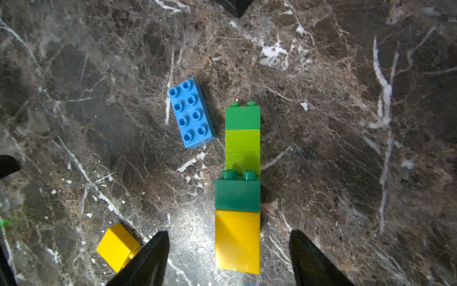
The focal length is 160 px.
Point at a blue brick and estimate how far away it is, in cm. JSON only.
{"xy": [188, 101], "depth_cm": 16.8}
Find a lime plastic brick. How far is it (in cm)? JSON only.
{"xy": [241, 139], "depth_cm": 14.4}
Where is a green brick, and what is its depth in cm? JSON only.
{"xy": [237, 191], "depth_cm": 11.3}
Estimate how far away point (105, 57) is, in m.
0.220
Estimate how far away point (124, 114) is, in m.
0.210
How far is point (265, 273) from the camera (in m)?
0.166
